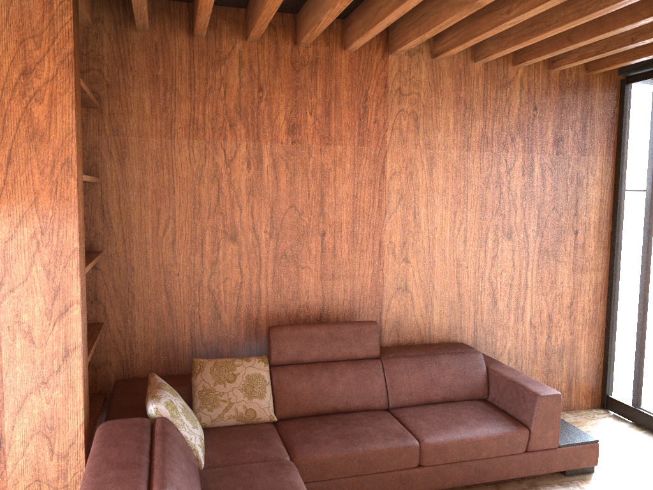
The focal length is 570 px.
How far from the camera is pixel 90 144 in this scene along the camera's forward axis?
2894 mm

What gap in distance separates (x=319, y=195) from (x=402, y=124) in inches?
26.1

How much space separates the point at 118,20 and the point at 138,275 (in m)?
1.31

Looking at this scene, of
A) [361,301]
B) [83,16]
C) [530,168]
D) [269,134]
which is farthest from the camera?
[530,168]

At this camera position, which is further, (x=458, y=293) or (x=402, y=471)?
(x=458, y=293)

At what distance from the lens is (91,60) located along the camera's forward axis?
286cm

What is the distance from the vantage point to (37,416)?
7.09 feet

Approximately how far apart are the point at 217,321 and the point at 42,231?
1.24m

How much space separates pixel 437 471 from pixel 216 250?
1.62 meters

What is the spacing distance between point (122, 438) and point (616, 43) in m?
3.14

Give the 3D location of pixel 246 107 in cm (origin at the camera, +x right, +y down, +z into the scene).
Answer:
(-49, -77, 310)

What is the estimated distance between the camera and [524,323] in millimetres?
3757

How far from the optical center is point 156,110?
297cm

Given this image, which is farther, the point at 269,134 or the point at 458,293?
the point at 458,293

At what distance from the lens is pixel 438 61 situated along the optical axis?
11.2ft

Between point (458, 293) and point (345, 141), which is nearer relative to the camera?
point (345, 141)

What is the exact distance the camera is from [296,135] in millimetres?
3198

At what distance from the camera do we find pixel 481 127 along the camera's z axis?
353cm

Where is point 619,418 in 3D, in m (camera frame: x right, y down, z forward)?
(1.92, 1.15, 3.82)

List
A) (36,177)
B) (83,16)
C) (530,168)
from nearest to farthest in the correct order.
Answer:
1. (36,177)
2. (83,16)
3. (530,168)

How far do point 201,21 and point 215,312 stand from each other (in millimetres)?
1517

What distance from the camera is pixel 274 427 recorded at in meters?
2.86

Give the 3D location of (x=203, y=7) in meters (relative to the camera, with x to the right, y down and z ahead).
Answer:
(-0.59, -1.07, 2.51)
